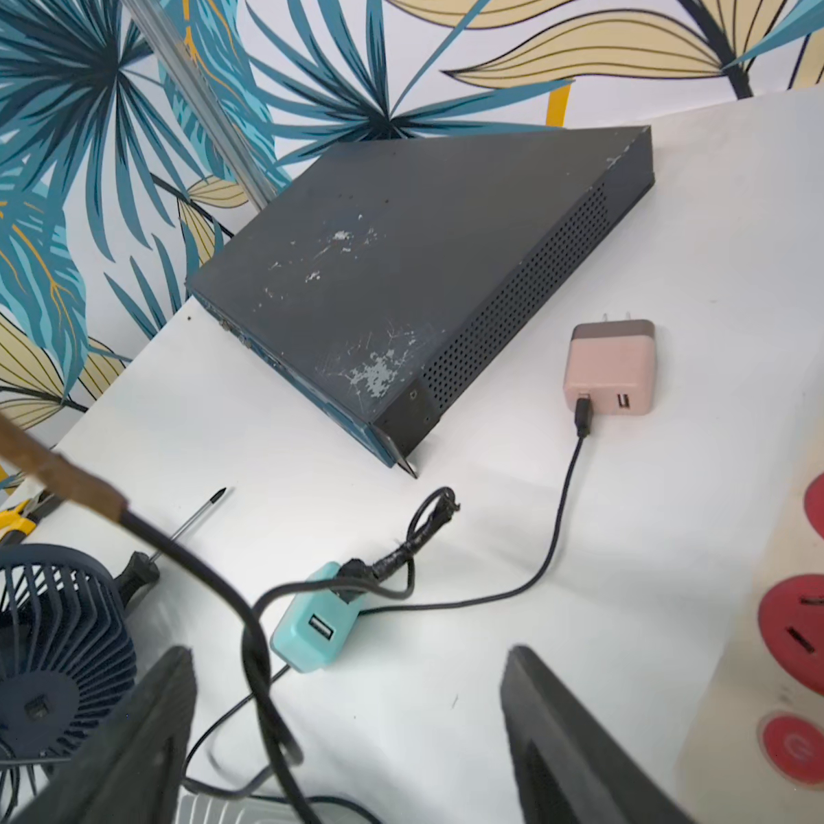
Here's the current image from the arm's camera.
In image coordinates where y increases downward, which object has the bigger y value: the power strip at [816, 730] or the pink adapter at [610, 356]? the power strip
Which half of the picture (left or right) would you mask so that the power strip at [816, 730] stays visible? left
After a vertical flip (top swapped with bottom), which half of the image would the power strip at [816, 730] be in, left or right? right
Ranking the objects by how close they appear to the image's bottom edge, closest first, does the pink adapter at [610, 356] rank above the power strip at [816, 730]? no
